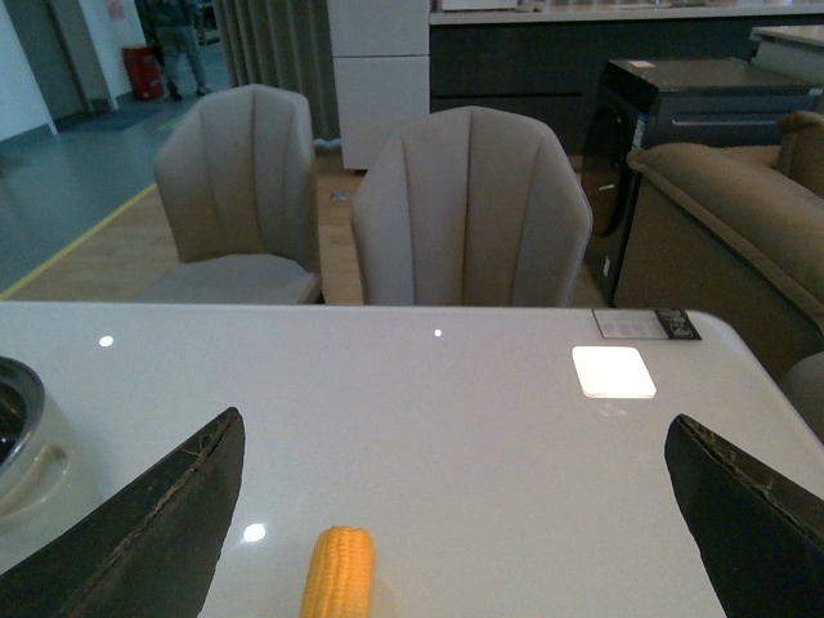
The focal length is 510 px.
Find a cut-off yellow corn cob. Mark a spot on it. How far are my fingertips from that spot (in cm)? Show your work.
Where the fingertips would meet: at (452, 430), depth ≈ 10.0 cm
Cut-off yellow corn cob: at (341, 567), depth ≈ 36.6 cm
Forward = object depth − fingertip depth = 36.6 − 10.0 = 26.6 cm
Right of the fingertips ≈ -5.9 cm
Down from the fingertips ≈ 15.9 cm
Distance = √(forward² + right² + down²) = √(26.6² + (-5.9)² + 15.9²) = 31.5 cm
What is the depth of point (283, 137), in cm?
121.4
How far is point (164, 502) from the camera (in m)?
0.07
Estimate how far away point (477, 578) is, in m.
0.42
